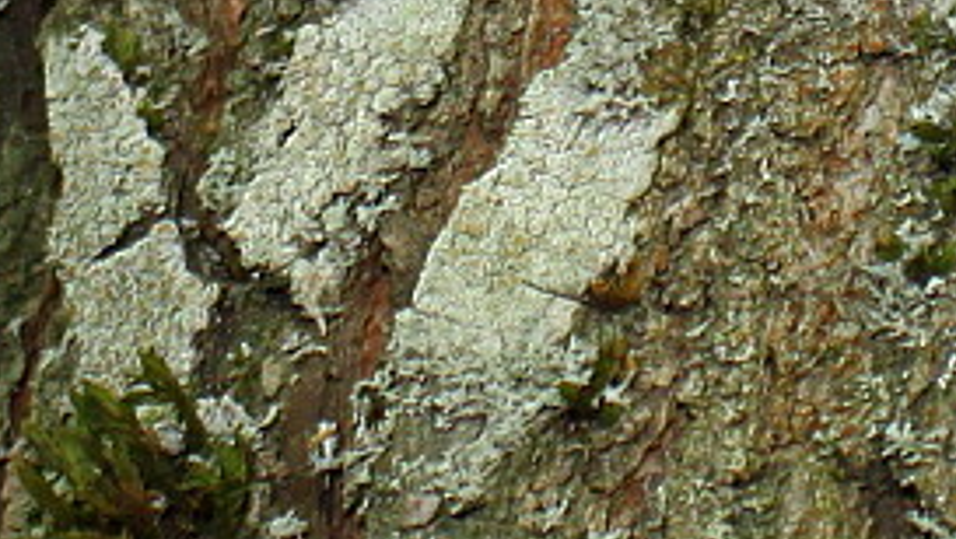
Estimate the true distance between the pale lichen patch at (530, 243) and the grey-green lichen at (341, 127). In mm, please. 37mm.
